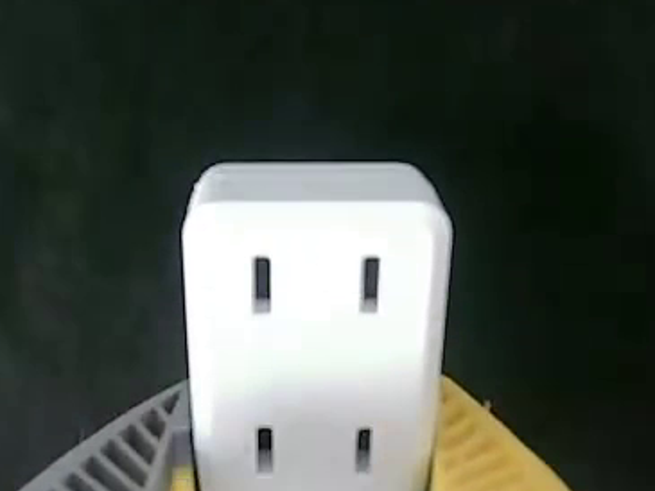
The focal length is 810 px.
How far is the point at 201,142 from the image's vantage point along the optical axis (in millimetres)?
138

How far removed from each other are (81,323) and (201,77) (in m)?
0.049

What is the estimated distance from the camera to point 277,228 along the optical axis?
9.7 cm

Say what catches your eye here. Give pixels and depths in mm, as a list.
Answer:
- socket [314,312]: 101 mm

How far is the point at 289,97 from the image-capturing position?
0.137m

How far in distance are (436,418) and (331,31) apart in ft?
0.208

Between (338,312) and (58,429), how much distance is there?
2.94 inches

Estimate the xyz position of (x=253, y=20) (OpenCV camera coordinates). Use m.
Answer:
(-0.012, -0.037, 0.134)

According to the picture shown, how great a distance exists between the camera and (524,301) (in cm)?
14.3

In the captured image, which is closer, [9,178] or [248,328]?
[248,328]

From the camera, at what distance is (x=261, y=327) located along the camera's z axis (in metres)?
0.101

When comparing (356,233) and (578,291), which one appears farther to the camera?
(578,291)

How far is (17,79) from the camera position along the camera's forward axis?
13.6 centimetres

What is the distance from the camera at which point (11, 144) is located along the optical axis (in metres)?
0.138

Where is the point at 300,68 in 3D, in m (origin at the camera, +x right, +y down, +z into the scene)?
(-0.005, -0.029, 0.136)

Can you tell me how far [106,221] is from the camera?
14.1cm
